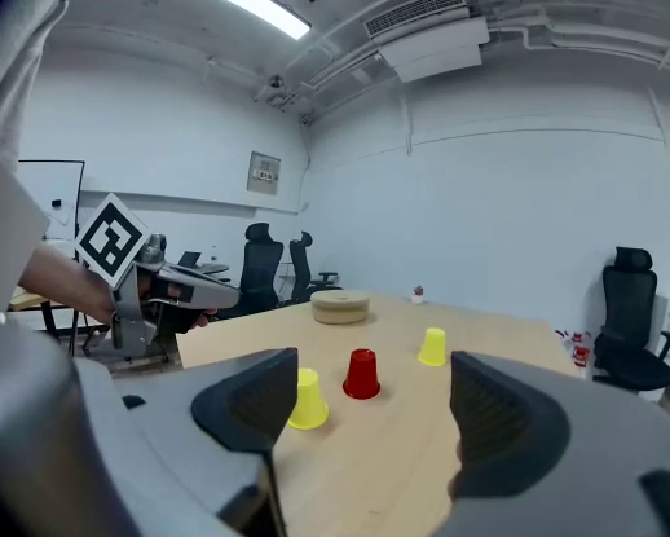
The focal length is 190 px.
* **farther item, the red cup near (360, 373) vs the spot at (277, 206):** The spot at (277, 206)
